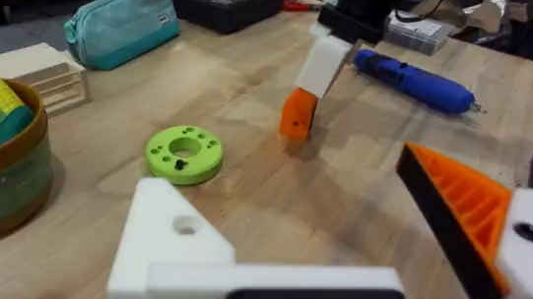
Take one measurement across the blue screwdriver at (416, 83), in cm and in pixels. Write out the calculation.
True size ~ 4.4 cm
Endpoints: (412, 96), (422, 70)
Size in the image = sqrt((422 - 412)**2 + (96 - 70)**2) = 28 px
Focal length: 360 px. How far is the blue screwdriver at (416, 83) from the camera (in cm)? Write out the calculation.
Distance from the camera = focal length * true size / size in the image = 360 * 4.4 / 28 = 56.6 cm
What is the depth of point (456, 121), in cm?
54.5
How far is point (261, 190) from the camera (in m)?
0.40
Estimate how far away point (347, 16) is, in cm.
35.5
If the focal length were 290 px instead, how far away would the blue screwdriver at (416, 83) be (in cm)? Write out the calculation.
Distance from the camera = focal length * true size / size in the image = 290 * 4.4 / 28 = 45.6 cm
